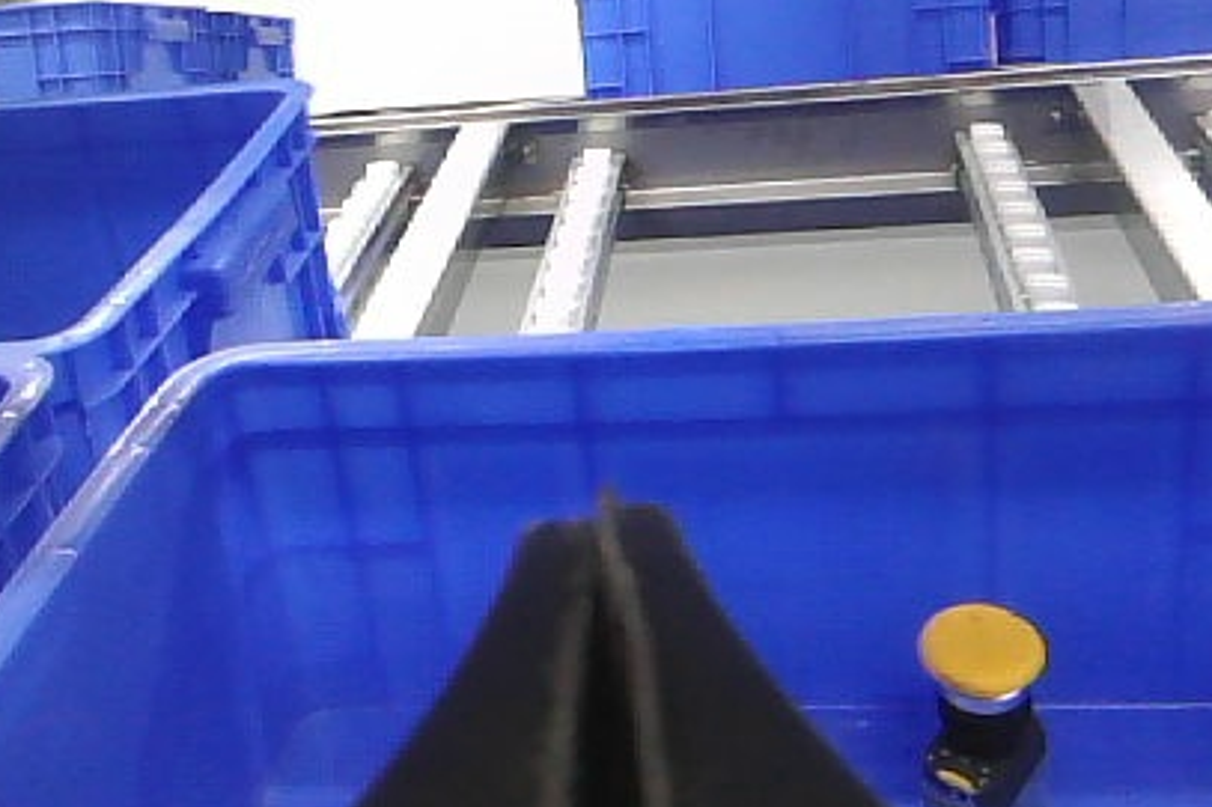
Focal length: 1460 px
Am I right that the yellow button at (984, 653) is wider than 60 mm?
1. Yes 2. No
2.
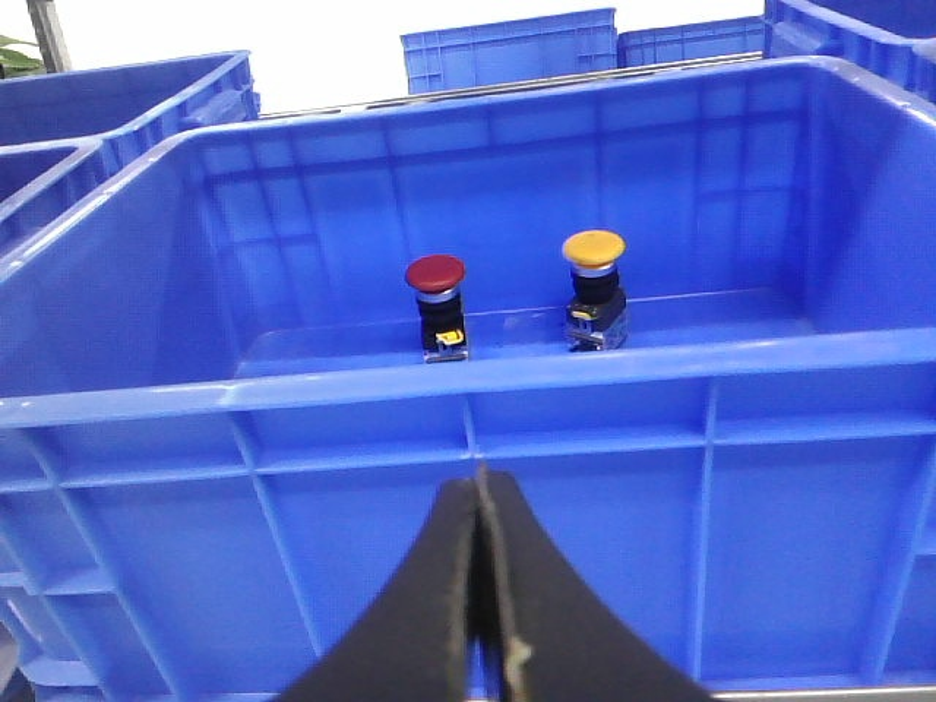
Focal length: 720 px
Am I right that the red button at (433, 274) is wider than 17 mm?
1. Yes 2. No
1.
